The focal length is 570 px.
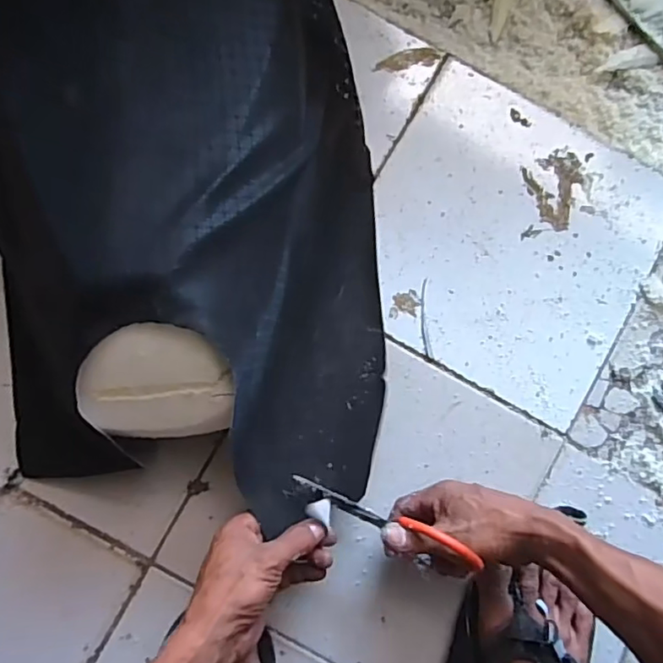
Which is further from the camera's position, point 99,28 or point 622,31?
point 622,31

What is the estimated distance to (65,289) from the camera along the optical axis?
0.458m

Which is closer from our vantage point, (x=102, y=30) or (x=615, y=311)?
(x=102, y=30)

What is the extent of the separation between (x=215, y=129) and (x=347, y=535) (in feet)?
1.256

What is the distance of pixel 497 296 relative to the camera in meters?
0.557

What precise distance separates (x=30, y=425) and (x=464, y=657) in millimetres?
457

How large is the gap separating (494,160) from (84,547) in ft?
1.807

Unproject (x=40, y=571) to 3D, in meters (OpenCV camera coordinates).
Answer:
(-0.264, 0.226, 0.566)

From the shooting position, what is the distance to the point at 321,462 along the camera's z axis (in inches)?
20.10

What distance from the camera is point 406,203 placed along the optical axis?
0.576m

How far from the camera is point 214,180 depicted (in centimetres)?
46.0

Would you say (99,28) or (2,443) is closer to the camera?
(99,28)

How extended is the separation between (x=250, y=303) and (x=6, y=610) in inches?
14.82

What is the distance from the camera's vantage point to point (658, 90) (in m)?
0.567

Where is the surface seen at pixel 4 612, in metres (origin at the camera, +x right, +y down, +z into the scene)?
(-0.295, 0.262, 0.564)

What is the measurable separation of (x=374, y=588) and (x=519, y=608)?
13.7 cm

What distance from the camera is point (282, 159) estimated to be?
0.496 meters

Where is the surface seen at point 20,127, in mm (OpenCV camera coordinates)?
(-239, -161, 494)

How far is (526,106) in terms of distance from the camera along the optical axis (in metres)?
0.575

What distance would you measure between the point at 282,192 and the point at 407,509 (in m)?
0.297

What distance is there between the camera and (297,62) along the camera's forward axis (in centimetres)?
52.5
